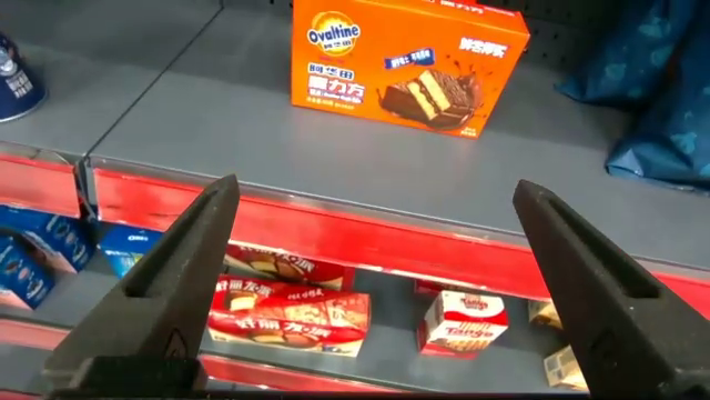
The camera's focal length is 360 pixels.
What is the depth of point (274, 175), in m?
0.28
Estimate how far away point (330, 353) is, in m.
0.58
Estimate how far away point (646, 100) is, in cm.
38.0
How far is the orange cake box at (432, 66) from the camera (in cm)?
29.3
